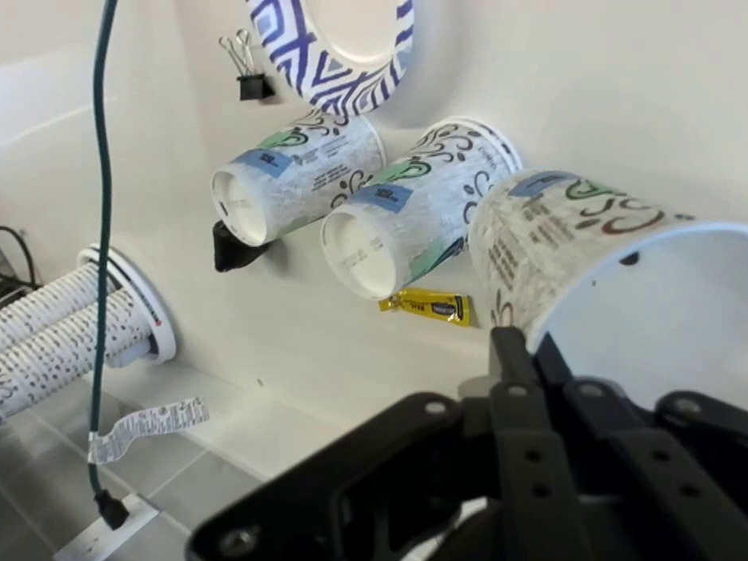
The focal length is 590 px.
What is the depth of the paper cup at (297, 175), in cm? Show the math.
True size ≈ 13.9 cm
Edge pixels: (223, 220), (374, 129)
Size in pixels = √((374 − 223)² + (220 − 129)²) = 176 px
Depth = focal length × true size ÷ size in pixels = 590 × 13.9 ÷ 176 = 46.6 cm
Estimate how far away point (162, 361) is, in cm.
116.1
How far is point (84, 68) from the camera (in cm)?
72.4
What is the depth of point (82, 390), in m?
1.27
